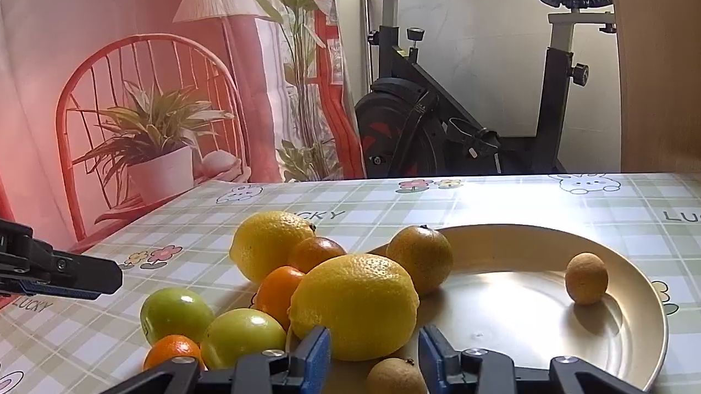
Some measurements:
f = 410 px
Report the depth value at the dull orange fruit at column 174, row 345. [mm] Approximately 194 millimetres.
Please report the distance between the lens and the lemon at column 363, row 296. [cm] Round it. Approximately 18 centimetres.
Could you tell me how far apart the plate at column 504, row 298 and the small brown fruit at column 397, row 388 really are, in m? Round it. Approximately 0.10 metres.
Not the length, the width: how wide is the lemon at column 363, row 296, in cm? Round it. Approximately 6 centimetres.
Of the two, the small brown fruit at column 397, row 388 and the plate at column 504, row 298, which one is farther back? The plate.
